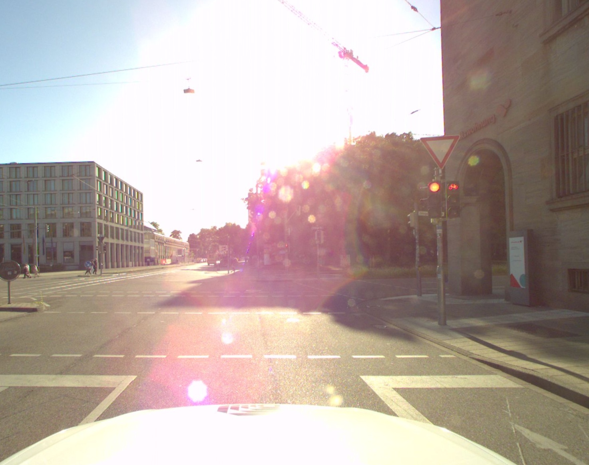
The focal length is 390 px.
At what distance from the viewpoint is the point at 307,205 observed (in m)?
44.5

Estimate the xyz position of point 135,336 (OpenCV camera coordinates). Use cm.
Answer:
(-324, 208, 735)

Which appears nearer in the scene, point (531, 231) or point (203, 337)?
point (203, 337)

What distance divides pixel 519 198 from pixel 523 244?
1.46 m

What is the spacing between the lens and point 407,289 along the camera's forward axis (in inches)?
734

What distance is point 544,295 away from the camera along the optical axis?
10.6 metres

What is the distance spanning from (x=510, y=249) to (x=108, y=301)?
42.9ft

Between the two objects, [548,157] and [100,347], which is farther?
[548,157]

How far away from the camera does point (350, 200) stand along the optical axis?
42.8 meters

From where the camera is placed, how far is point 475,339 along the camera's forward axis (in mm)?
7462

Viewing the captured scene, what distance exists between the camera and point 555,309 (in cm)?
982

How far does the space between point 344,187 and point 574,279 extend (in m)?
34.4

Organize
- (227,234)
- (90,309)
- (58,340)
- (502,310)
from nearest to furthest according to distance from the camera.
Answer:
(58,340), (502,310), (90,309), (227,234)

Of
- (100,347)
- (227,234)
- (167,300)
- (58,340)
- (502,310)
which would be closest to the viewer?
(100,347)

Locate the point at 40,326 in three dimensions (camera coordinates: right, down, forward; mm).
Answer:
(-5977, 2177, 8256)

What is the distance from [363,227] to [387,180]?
597 centimetres

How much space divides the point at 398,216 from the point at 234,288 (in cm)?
2970

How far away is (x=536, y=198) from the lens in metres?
11.0

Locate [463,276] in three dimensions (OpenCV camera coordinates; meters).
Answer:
(5.77, 1.55, 14.42)

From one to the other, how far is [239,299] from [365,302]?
474 cm

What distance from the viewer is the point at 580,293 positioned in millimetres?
9604

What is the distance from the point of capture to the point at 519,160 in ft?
38.0

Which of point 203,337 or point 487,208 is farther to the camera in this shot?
point 487,208
